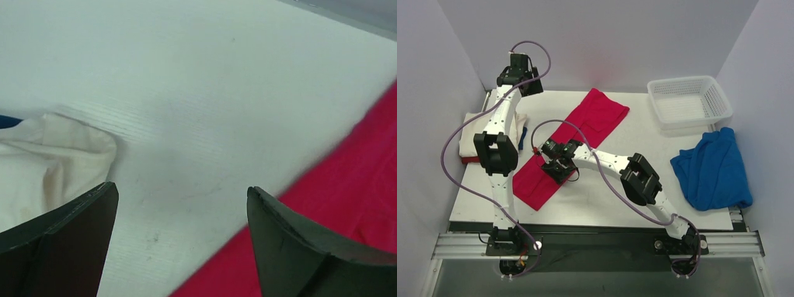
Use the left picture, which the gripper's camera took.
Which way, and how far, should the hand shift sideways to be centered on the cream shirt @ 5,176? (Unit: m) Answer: That's 0.140 m to the left.
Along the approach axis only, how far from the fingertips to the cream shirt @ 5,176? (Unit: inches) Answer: Still 2.1 in.
